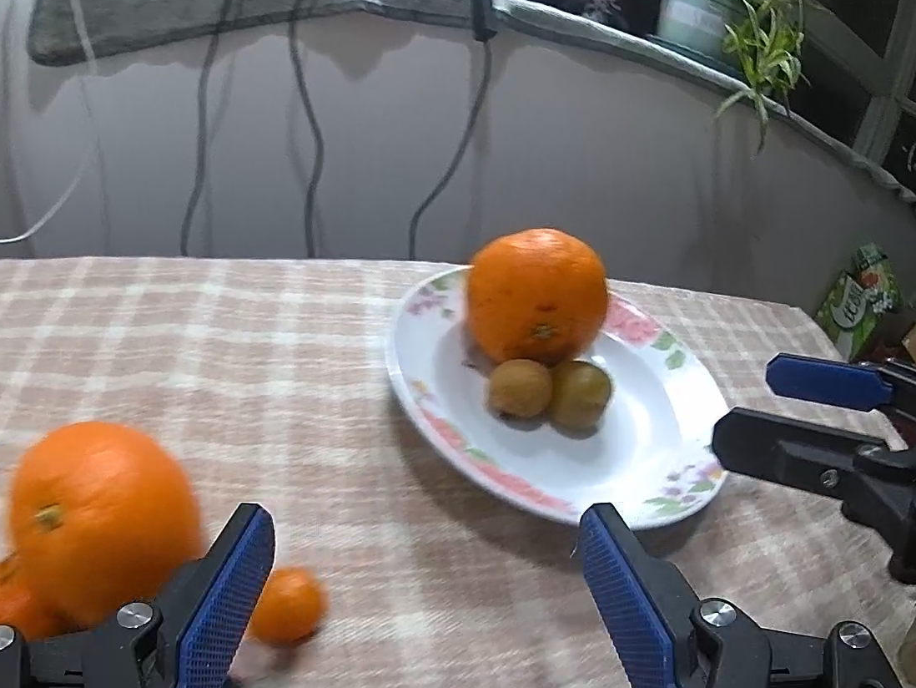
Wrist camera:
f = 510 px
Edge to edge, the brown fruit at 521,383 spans 3 centimeters.
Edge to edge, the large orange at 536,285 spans 7 centimeters.
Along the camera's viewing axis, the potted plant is 41 centimeters out.
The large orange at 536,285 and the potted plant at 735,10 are 53 centimeters apart.
